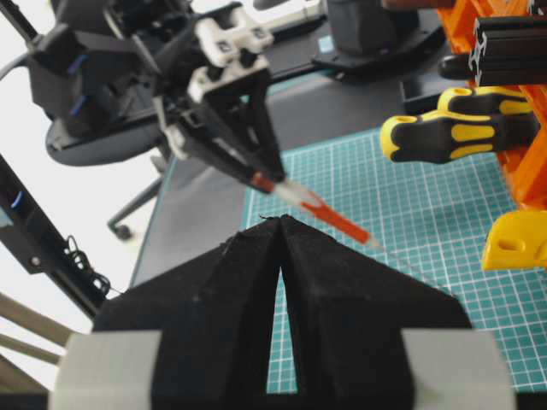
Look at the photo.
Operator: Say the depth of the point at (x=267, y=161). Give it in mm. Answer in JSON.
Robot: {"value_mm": 366}
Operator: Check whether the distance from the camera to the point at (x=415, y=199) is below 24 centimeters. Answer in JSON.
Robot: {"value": false}
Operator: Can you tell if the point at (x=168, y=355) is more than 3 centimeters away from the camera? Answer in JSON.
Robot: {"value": true}
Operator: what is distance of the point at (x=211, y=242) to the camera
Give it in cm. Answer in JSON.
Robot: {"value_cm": 59.4}
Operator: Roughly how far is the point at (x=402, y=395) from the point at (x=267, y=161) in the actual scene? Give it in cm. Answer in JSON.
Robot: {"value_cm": 30.9}
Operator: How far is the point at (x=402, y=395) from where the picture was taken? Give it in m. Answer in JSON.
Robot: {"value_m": 0.062}
